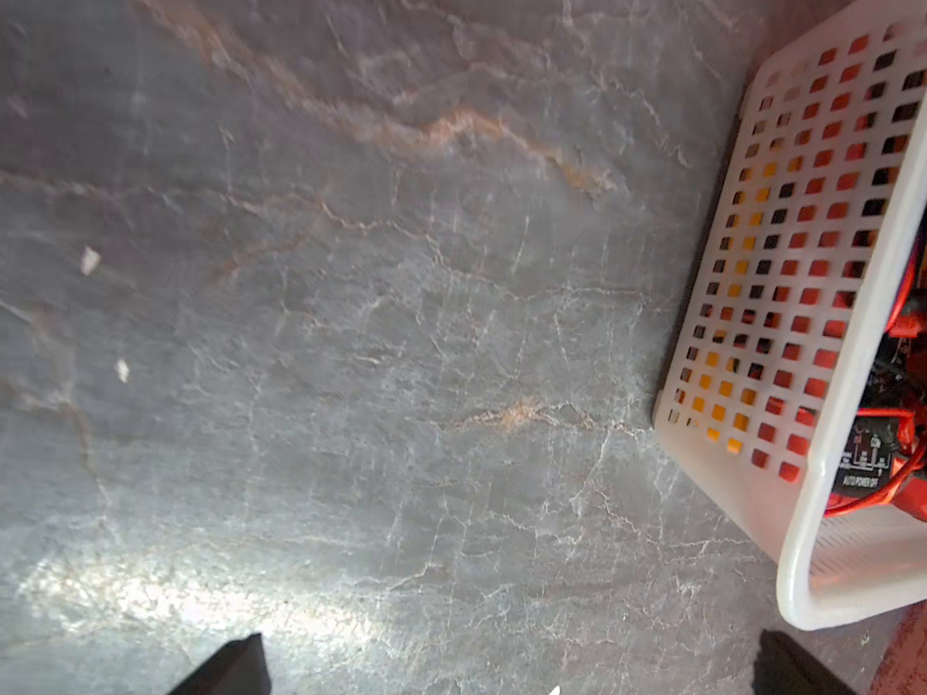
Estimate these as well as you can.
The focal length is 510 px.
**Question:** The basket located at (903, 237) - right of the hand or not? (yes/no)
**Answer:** yes

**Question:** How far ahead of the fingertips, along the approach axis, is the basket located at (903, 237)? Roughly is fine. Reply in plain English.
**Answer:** Estimated 99 millimetres.

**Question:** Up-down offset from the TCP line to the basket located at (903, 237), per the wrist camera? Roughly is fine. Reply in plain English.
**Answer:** Estimate: 52 millimetres up.

